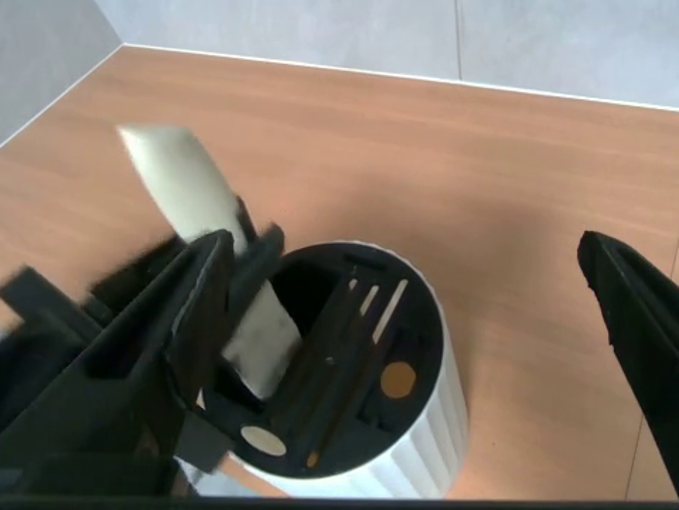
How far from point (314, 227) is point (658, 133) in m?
0.452

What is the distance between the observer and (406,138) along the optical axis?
69.3 cm

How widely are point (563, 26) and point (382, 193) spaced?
0.302m

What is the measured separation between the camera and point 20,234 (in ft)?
2.579

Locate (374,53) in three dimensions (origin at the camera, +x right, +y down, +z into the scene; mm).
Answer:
(55, -315, 719)

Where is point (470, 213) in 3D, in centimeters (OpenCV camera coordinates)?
(16.6, -5.2, 57.3)

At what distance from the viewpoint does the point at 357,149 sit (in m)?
0.710

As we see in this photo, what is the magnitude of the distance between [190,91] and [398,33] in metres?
0.454

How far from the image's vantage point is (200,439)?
0.255 m

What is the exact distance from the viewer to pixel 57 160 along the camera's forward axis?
2.963 ft

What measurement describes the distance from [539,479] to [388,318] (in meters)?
0.227

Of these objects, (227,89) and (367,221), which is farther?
(227,89)

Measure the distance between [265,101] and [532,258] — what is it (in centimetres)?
54.5

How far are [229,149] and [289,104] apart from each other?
0.128 meters

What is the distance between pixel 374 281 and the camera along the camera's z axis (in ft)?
0.973

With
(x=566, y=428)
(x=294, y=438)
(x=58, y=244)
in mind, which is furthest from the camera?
(x=58, y=244)

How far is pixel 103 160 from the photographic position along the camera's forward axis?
865 mm

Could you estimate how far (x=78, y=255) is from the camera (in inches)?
28.05

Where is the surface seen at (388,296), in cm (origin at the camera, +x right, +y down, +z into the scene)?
(3.1, 2.6, 28.7)

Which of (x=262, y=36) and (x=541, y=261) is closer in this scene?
(x=541, y=261)

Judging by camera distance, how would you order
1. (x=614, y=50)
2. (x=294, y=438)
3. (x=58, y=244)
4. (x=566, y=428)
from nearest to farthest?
(x=294, y=438) < (x=566, y=428) < (x=614, y=50) < (x=58, y=244)

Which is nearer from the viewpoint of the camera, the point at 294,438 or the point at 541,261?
the point at 294,438

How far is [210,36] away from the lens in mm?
886
